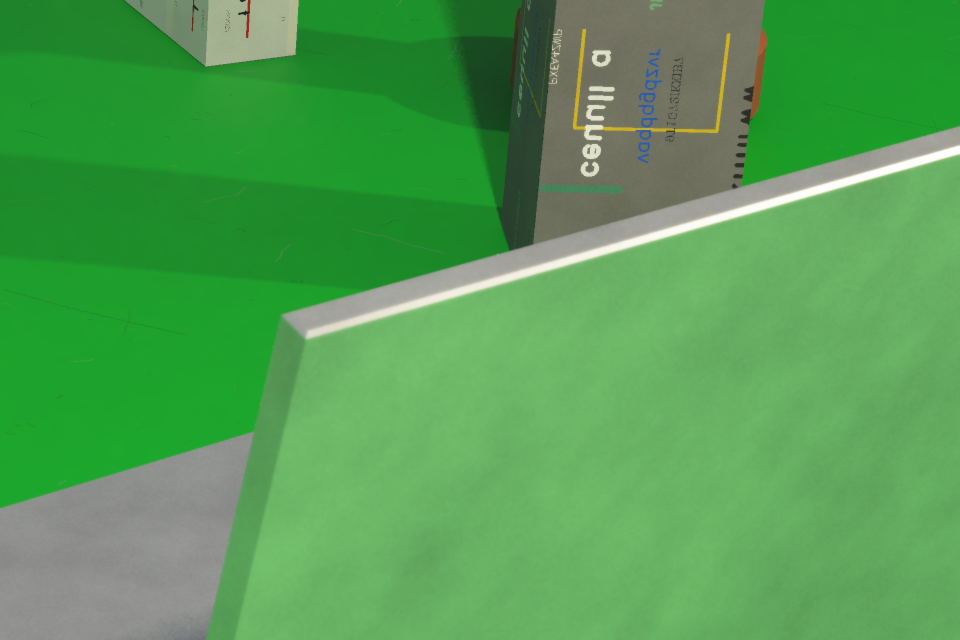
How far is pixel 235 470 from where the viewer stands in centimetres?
100.4

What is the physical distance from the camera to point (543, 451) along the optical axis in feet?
2.244

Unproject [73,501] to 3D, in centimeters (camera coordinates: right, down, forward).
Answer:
(-12.1, 5.4, 97.8)

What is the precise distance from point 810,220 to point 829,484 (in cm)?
9.5

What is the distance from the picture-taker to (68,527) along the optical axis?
0.964 meters

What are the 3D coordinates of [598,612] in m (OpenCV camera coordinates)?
(0.026, 0.065, 0.737)

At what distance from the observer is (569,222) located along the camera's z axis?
1.142 metres

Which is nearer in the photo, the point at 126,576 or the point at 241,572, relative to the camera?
the point at 241,572

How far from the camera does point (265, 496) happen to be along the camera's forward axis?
2.077 feet

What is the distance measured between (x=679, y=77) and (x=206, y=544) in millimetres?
264

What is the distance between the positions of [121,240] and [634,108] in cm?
19.2

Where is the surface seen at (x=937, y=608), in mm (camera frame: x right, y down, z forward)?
(117, 74, 844)

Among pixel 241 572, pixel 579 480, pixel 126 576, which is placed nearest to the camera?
pixel 241 572

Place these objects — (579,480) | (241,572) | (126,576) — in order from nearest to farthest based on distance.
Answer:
1. (241,572)
2. (579,480)
3. (126,576)

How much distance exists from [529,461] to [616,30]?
449 mm

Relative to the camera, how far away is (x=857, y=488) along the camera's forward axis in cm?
77.9

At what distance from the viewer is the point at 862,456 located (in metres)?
0.772

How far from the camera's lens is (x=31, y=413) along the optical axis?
3.450 feet

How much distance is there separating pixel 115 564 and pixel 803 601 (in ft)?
0.779

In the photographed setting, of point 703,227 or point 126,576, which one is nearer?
point 703,227

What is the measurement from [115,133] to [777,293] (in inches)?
23.46

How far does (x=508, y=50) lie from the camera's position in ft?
4.510
